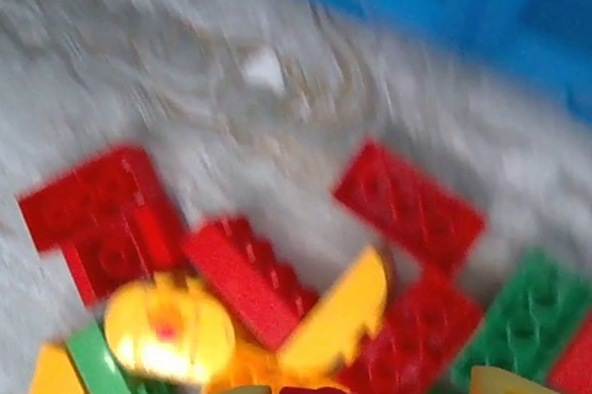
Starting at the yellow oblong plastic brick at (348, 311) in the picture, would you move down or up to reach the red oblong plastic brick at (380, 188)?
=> Up.
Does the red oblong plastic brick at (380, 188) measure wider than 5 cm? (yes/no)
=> No.
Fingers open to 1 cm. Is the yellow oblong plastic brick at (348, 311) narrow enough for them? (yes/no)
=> No.
